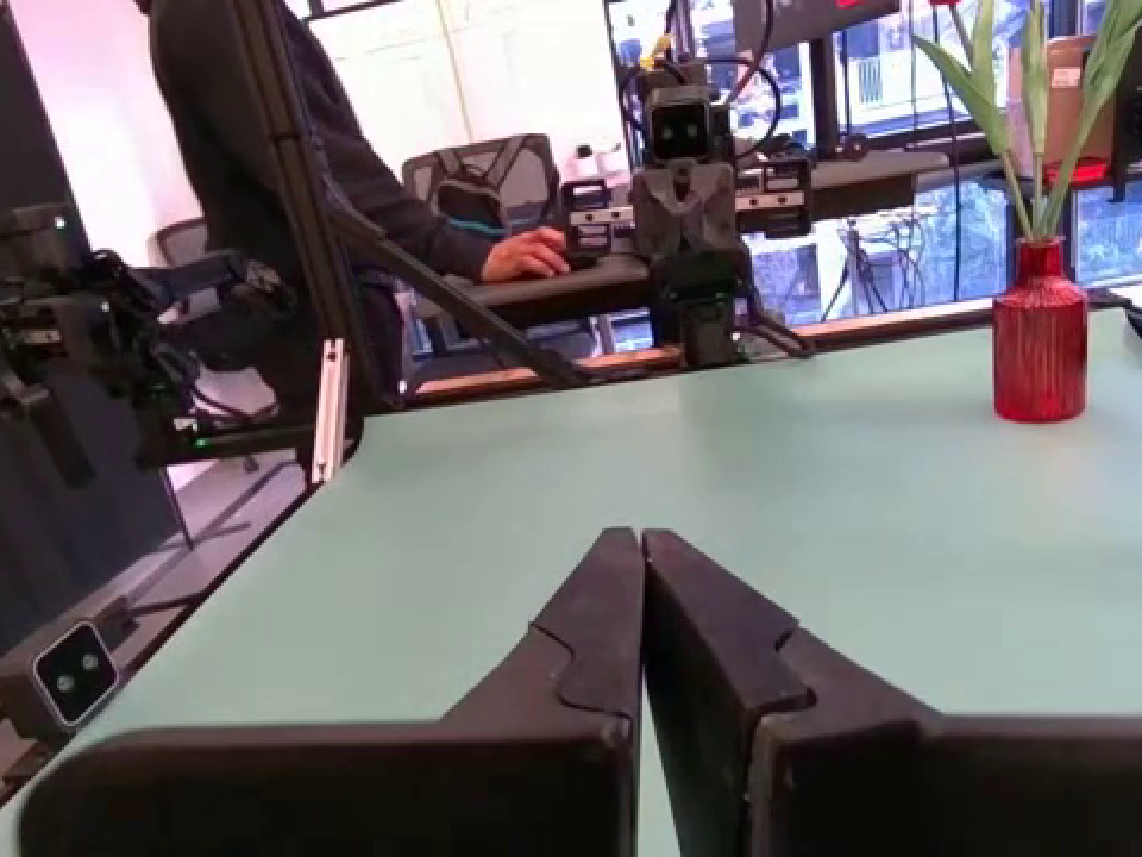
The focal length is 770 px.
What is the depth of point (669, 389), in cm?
76.1
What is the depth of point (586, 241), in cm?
58.9
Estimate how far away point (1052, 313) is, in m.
0.520
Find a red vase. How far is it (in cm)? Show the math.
Pixel: (1043, 308)
Endpoints: (1039, 244), (1039, 422)
Apparent size = 422 - 244 = 178 px
Physical size ~ 12.5 cm
Distance from the camera = focal length * physical size / apparent size = 770 * 12.5 / 178 = 54.1 cm
